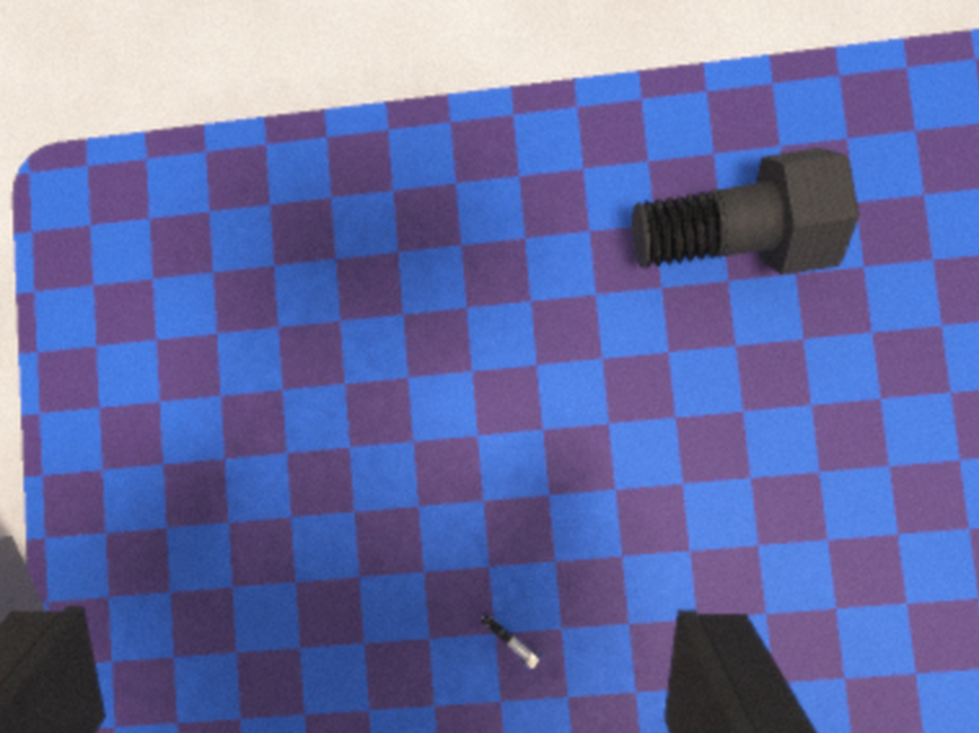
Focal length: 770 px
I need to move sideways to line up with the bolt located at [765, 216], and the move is 0.079 metres to the right.
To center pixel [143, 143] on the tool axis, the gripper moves 0.075 metres to the left and 0.064 metres up.
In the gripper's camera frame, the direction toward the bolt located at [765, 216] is up.
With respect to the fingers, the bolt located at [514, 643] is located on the right.
